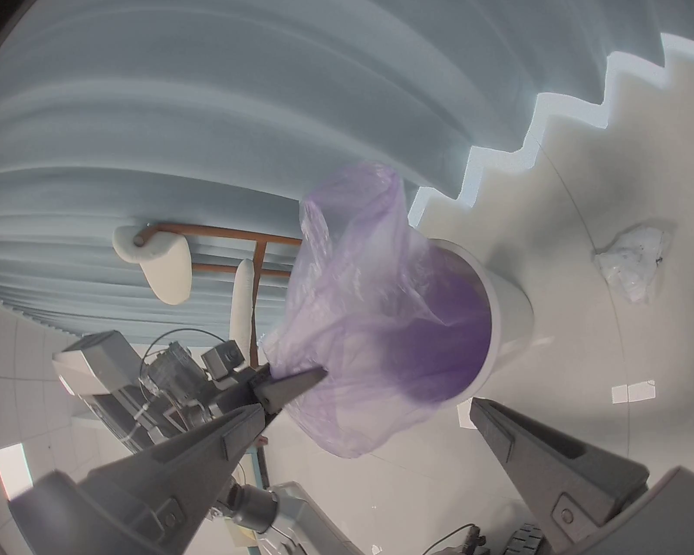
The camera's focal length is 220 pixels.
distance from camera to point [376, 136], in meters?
0.362 meters

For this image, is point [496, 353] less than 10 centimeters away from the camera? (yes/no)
no

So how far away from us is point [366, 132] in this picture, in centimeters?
35.2 centimeters

